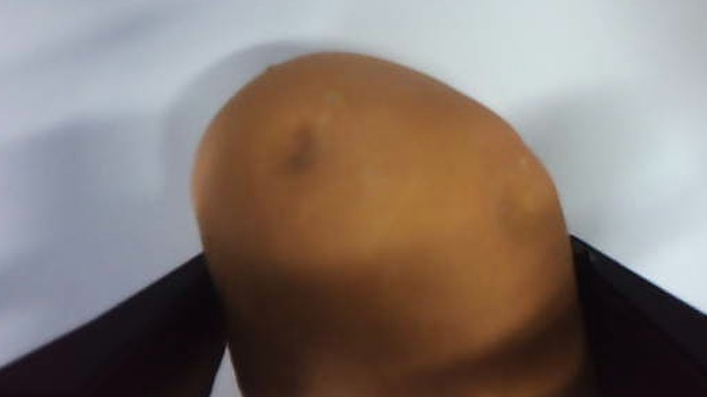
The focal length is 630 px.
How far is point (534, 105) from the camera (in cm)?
15.5
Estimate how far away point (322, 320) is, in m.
0.102
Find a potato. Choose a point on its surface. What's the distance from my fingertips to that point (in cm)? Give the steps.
Where the fingertips would meet: at (399, 259), depth ≈ 13.3 cm
Potato: at (384, 228), depth ≈ 10.1 cm
Forward = object depth − fingertip depth = 10.1 − 13.3 = -3.2 cm
Right of the fingertips ≈ -0.2 cm
Down from the fingertips ≈ -1.1 cm
Straight-line distance = √(forward² + right² + down²) = √((-3.2)² + (-0.2)² + (-1.1)²) = 3.4 cm
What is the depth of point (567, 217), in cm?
15.6
